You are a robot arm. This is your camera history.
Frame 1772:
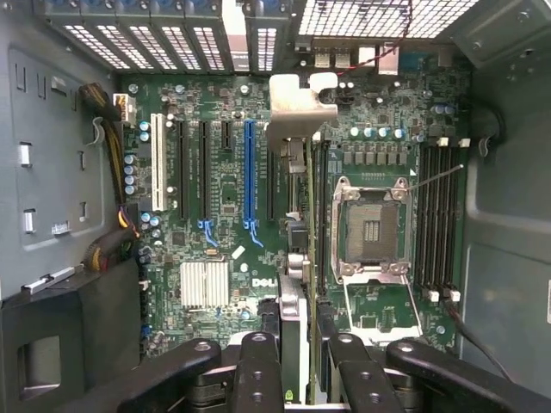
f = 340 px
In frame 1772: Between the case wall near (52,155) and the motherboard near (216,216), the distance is 14 cm.
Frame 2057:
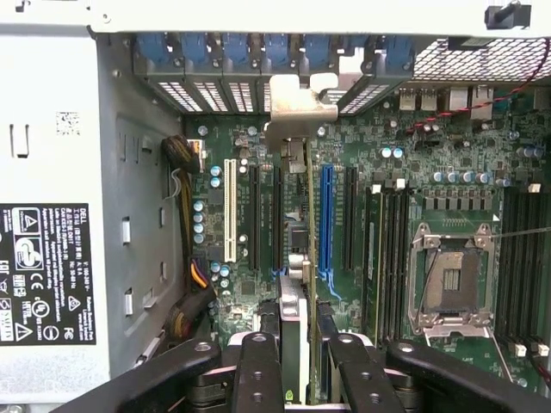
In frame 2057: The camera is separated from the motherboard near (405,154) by 29 cm.
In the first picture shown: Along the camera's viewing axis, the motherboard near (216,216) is 32 cm out.
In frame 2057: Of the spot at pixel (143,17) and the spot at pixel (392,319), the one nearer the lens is the spot at pixel (143,17).
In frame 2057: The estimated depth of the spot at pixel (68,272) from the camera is 15 cm.
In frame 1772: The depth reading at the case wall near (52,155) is 22 cm.
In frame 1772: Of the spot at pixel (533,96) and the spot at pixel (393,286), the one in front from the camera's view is the spot at pixel (533,96).
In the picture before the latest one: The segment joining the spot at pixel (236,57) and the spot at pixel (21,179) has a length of 17 cm.
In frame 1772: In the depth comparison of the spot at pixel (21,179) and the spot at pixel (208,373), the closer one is the spot at pixel (208,373).
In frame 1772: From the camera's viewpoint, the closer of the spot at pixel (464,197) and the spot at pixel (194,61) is the spot at pixel (194,61).
